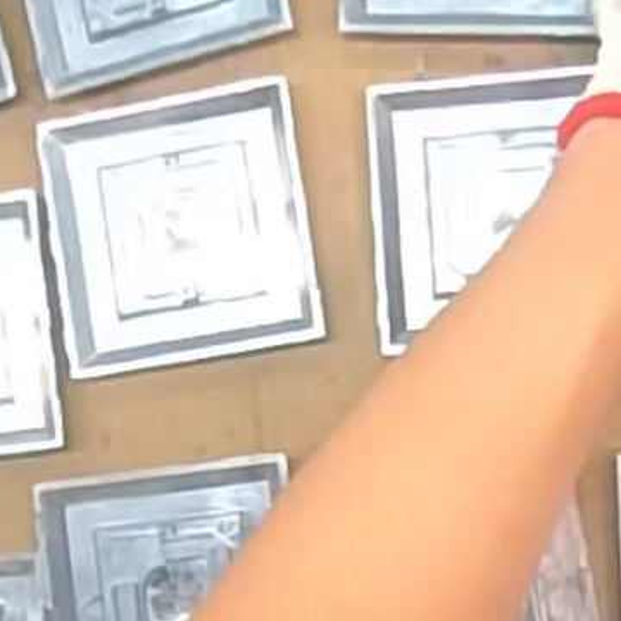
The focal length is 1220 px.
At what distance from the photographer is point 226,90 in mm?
434

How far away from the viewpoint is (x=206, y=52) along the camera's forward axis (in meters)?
0.437

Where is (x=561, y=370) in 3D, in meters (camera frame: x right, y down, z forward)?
(0.063, 0.015, 0.303)

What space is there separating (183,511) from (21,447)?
0.210ft

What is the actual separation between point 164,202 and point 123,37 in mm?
61

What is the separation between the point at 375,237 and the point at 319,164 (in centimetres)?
3.2

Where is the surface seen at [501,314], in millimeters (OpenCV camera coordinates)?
(49, 1, 312)

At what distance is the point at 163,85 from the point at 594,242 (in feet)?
0.606

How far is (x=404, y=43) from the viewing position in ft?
1.390

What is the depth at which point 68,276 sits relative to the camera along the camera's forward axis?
439 mm

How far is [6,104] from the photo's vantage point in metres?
0.450

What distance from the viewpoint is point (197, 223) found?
434 mm

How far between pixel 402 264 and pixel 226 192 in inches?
2.66

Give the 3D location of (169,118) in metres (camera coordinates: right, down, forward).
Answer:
(-0.048, -0.066, 0.439)

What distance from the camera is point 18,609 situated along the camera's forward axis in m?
0.436

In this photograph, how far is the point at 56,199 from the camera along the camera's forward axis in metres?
0.442

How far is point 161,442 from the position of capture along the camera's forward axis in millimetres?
432
